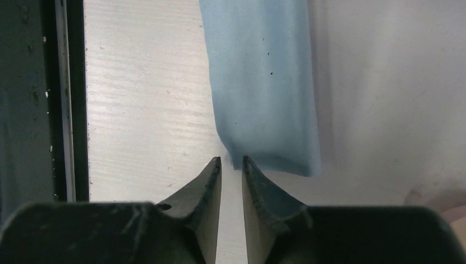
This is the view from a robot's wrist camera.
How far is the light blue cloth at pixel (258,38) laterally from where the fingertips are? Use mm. Right 17 mm
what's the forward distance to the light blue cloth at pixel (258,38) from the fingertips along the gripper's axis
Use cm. 4.9 cm
